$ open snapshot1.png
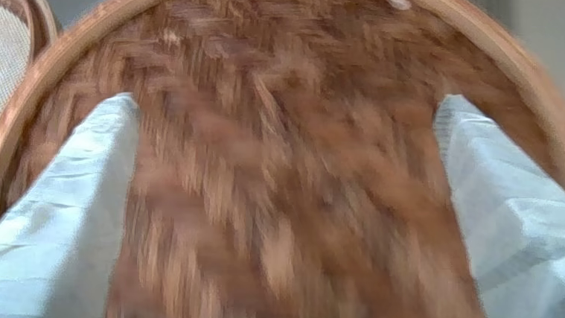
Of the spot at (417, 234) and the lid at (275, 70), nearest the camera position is the spot at (417, 234).
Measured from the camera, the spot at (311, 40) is 26.2 cm away.
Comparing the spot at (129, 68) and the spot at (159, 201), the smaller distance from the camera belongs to the spot at (159, 201).
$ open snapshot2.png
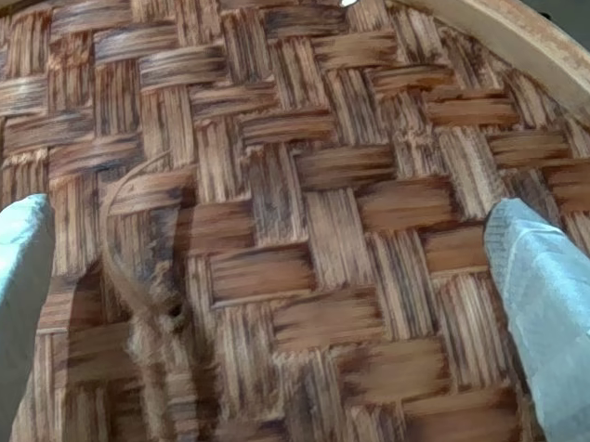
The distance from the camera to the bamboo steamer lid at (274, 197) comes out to 14.7 cm.
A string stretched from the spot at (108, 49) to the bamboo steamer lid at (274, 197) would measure 6.4 cm.
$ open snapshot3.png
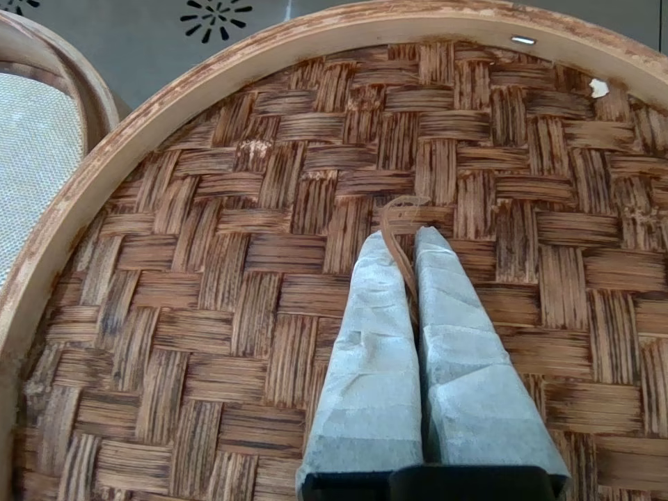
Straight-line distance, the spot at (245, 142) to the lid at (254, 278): 5.8 cm.
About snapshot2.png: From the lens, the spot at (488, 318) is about 13.9 cm away.
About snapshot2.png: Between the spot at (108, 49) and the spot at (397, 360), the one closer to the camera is the spot at (397, 360).
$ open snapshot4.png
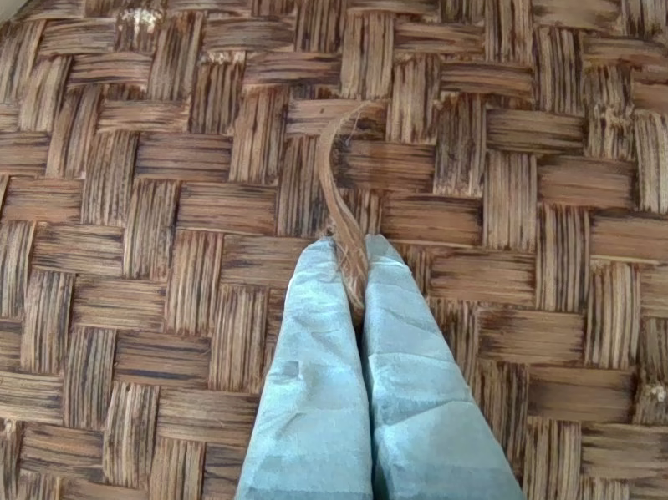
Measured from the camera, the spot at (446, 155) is 15.0 cm away.
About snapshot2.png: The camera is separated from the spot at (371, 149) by 15.3 cm.
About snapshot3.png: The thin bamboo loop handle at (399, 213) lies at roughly 15.8 cm from the camera.
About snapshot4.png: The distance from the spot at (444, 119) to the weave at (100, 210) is 10.1 cm.
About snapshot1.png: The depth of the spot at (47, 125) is 24.5 cm.
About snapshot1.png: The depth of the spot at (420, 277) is 20.5 cm.
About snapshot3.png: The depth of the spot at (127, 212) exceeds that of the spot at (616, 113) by 2.6 cm.
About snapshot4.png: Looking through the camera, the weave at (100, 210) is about 15.3 cm away.
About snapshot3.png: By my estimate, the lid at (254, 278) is 16.1 cm from the camera.
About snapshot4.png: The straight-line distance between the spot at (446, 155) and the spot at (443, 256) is 2.8 cm.
